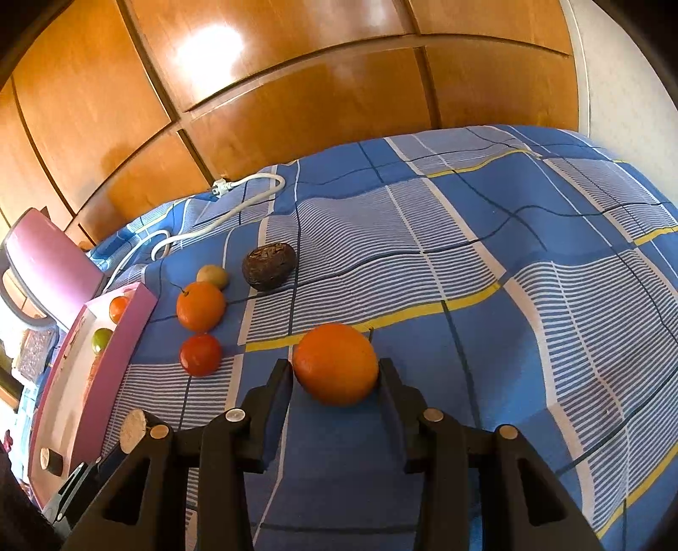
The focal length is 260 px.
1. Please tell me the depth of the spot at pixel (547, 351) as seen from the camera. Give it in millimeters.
Roughly 92 millimeters from the viewpoint.
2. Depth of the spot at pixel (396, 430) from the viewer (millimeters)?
76 millimeters from the camera.
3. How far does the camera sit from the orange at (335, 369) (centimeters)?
Close to 10.3 centimeters.
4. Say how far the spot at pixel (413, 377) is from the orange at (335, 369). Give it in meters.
It's about 0.041 meters.
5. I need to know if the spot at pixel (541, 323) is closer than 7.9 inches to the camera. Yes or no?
Yes
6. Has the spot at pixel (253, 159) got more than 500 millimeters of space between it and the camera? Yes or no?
No
